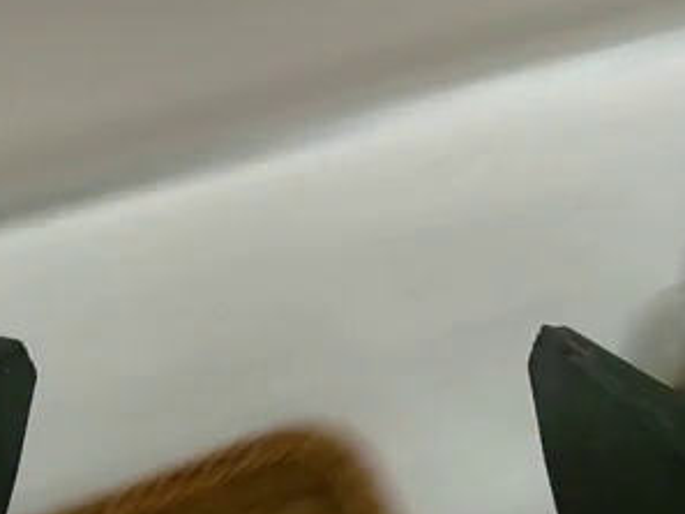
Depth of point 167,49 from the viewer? 50.8 cm.
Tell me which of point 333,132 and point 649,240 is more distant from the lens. Point 333,132.
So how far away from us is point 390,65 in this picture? 55.2 cm.
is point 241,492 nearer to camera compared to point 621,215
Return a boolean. True
